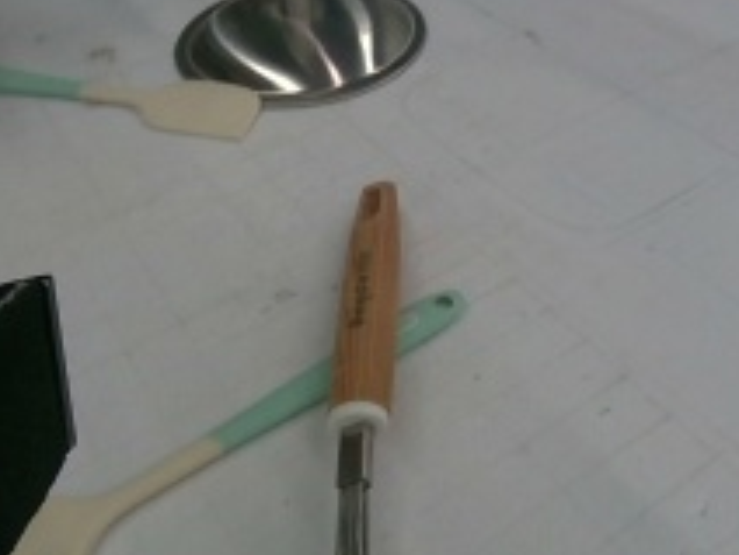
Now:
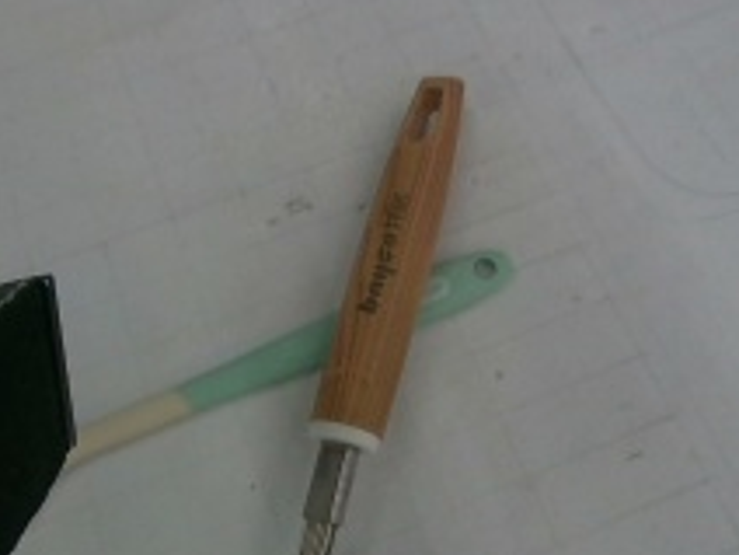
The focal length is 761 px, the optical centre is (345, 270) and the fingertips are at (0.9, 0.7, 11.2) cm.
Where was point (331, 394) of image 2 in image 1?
[340, 386]
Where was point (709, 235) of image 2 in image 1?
[610, 254]
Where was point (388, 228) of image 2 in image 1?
[360, 272]
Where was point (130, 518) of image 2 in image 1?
[181, 548]
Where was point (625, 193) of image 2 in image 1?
[538, 240]
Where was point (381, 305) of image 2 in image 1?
[366, 320]
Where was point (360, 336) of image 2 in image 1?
[355, 343]
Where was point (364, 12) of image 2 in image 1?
[309, 168]
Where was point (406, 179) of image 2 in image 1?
[366, 243]
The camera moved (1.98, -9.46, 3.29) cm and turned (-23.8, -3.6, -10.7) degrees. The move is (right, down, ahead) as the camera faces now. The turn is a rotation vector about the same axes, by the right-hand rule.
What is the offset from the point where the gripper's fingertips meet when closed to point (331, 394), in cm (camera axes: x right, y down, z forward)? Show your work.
Match in image 1: (340, 386)
Lens distortion: small
Corrected for the turn = (340, 386) rotated by (23.8, 3.6, 10.7) degrees = (397, 68)
Parallax in y = 68 − 394 = -326 px
Pixels from centre = 68 − 270 = -202 px
Depth = (focal length × move down − pixels from centre × move ahead) / parallax = (761 × (-9.46) − (-202) × 3.29) / (-326) = (-7199.06 − (-664.58)) / (-326) = -6534.48 / (-326) = 20.0 cm
Right of the camera = (x − centre x) × depth / focal length = (331 − 345) × 20.0 / 761 = -0.4 cm
Down from the camera = (y − centre y) × depth / focal length = (394 − 270) × 20.0 / 761 = 3.3 cm
From the fingertips = (right, down, depth) − fingertips = (-0.4, 3.3, 20.0) − (0.9, 0.7, 11.2) = (-1.3, 2.6, 8.8) cm
If I closed now, would that point be between the fingertips? no
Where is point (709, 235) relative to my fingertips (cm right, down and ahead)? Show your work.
Match in image 1: (610, 254)
Lens distortion: small
Corrected for the turn = (610, 254) rotated by (23.8, 3.6, 10.7) degrees = (722, -24)
Parallax in y = -24 − 235 = -259 px
Pixels from centre = -24 − 270 = -294 px
Depth = (focal length × move down − pixels from centre × move ahead) / parallax = (761 × (-9.46) − (-294) × 3.29) / (-259) = (-7199.06 − (-967.26)) / (-259) = -6231.8 / (-259) = 24.1 cm
Right of the camera = (x − centre x) × depth / focal length = (709 − 345) × 24.1 / 761 = 11.5 cm
Down from the camera = (y − centre y) × depth / focal length = (235 − 270) × 24.1 / 761 = -1.1 cm
From the fingertips = (right, down, depth) − fingertips = (11.5, -1.1, 24.1) − (0.9, 0.7, 11.2) = (10.6, -1.8, 12.9) cm
If I closed now, would that point be between the fingertips? no
